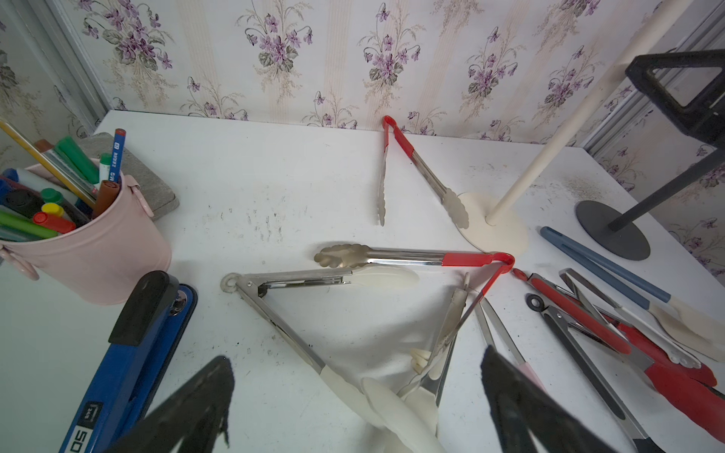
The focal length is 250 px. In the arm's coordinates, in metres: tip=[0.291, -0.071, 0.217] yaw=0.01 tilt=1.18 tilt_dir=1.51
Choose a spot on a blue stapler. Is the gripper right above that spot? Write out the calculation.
Blue stapler: pixel (129, 353)
Spot straight below the gripper: (323, 419)
Error right in the image ~ -0.169 m
Error up in the image ~ 0.037 m
Image right, in the arm's axes = (cos(yaw), sin(yaw)) = (cos(0.01), sin(0.01)) = (1.000, 0.010)
Image up, in the arm's axes = (-sin(yaw), cos(yaw)) = (-0.010, 1.000)
Move = error right * image right + error up * image up = -0.169 * (1.000, 0.010) + 0.037 * (-0.010, 1.000) = (-0.169, 0.035) m
Goal = tip + move = (0.291, -0.071) + (-0.169, 0.035) = (0.122, -0.036) m
Distance to move = sqrt((-0.169)**2 + 0.035**2) = 0.173 m
Lined up (within 0.02 m)? 0.173 >= 0.02, so no
